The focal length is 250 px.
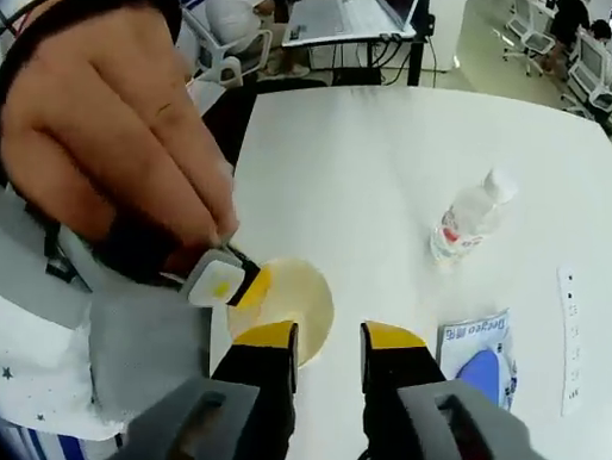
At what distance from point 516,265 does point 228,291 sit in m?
0.406

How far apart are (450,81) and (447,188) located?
1.936 meters

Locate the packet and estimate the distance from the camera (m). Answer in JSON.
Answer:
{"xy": [478, 359], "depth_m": 0.242}

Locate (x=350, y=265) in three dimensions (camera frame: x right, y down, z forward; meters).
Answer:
(0.061, 0.049, 0.342)

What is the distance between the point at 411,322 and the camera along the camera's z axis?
29.6cm

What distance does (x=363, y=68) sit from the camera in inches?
59.36

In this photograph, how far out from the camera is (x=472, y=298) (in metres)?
0.289

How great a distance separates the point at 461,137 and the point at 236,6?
1292mm

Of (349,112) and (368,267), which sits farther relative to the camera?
(349,112)

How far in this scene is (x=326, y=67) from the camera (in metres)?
1.659

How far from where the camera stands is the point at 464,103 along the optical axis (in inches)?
17.30

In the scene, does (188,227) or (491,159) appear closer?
(188,227)

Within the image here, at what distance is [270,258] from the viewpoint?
14.35 inches

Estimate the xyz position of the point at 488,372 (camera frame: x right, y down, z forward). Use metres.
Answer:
(0.237, 0.200, 0.231)

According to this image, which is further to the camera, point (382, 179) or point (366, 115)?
point (366, 115)

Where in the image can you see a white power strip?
(572, 339)

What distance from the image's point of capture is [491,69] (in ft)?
5.296

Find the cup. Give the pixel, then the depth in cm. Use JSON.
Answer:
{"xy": [283, 303], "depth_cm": 14.7}

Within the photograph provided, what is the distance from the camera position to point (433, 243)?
314 millimetres

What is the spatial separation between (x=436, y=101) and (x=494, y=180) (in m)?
0.389

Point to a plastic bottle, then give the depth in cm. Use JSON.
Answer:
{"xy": [468, 217], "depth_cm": 21.5}
